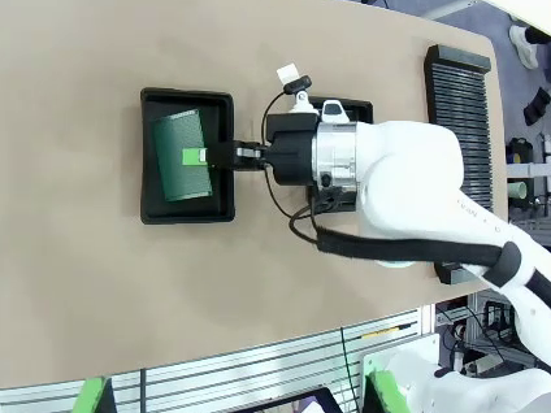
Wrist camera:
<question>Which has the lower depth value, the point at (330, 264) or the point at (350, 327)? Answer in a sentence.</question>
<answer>The nearer one is the point at (330, 264).</answer>
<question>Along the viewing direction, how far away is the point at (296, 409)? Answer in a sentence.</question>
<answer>It's 35.4 inches away.</answer>
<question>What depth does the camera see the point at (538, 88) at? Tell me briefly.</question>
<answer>Depth: 108.2 inches.</answer>
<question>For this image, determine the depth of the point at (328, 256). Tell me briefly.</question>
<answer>31.5 inches or so.</answer>
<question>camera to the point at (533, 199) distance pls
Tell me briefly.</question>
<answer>Roughly 101.8 inches from the viewpoint.</answer>
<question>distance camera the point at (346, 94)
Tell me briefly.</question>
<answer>32.0 inches.</answer>
